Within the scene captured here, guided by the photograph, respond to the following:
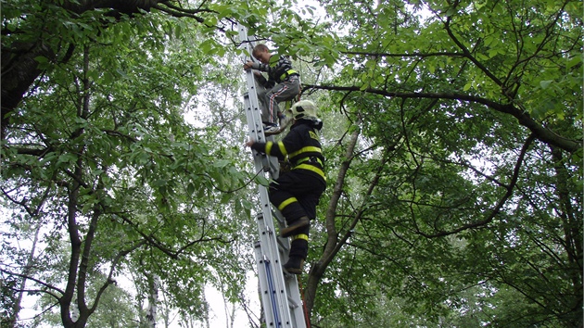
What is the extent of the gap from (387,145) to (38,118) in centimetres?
504

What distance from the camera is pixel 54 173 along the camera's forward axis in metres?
5.32

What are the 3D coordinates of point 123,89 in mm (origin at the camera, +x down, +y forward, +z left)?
(-1363, 9344, 3074)

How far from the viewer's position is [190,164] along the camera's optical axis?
4.22 meters

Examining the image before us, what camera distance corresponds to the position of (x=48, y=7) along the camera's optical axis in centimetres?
484

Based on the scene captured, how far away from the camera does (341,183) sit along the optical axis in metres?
7.91

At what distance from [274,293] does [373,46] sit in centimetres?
310

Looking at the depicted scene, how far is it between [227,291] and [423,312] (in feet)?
14.4

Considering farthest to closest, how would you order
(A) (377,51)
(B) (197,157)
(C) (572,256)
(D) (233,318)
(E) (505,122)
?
(D) (233,318), (C) (572,256), (E) (505,122), (A) (377,51), (B) (197,157)

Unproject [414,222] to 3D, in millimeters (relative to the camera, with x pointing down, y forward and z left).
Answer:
(856, 7438, -1786)

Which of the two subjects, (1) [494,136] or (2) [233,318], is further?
(2) [233,318]

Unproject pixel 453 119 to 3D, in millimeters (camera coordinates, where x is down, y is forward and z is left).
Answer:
(-705, 8023, -2538)

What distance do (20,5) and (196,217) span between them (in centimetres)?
532

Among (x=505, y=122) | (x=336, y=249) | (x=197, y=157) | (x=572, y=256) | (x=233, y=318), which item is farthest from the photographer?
(x=233, y=318)

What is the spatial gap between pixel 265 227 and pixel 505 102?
445cm

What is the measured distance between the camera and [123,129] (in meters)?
5.36

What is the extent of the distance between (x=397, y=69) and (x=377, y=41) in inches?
46.9

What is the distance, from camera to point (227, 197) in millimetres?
4090

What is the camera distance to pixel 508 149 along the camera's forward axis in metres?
10.9

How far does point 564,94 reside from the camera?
450 cm

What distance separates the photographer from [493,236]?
9.33 metres

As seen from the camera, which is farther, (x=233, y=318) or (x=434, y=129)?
(x=233, y=318)

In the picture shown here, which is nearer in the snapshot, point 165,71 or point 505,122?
point 505,122
